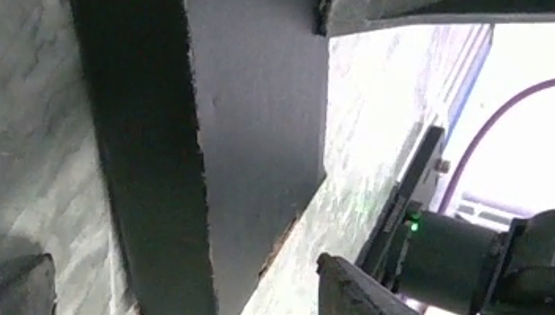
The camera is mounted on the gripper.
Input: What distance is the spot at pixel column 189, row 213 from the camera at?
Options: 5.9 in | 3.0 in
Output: 5.9 in
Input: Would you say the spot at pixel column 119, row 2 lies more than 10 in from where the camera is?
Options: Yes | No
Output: No
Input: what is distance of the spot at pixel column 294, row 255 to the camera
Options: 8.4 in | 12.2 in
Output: 12.2 in
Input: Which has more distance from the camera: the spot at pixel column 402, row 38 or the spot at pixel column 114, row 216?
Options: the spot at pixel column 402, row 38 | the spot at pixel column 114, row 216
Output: the spot at pixel column 402, row 38
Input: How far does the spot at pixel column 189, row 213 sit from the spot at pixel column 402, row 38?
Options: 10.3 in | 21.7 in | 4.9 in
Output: 10.3 in
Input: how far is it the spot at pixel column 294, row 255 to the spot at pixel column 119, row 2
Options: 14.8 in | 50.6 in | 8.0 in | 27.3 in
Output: 8.0 in
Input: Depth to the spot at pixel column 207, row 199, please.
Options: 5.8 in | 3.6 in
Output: 5.8 in
